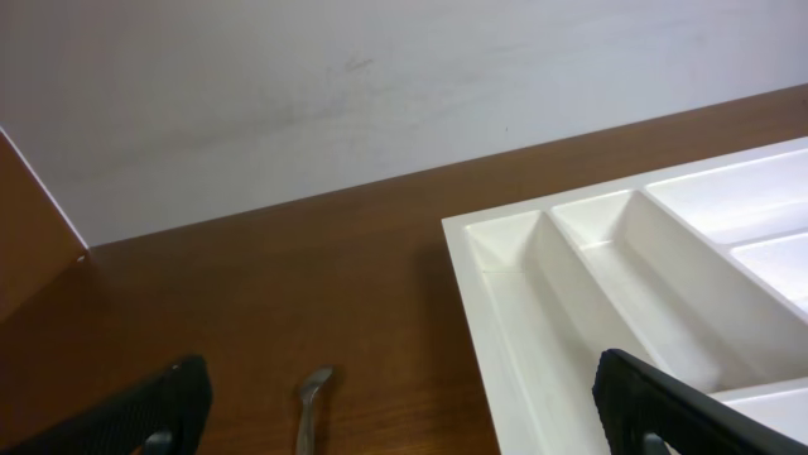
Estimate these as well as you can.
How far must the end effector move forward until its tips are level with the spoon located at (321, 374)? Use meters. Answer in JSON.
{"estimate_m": 0.167}
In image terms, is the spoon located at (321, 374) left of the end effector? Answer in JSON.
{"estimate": true}
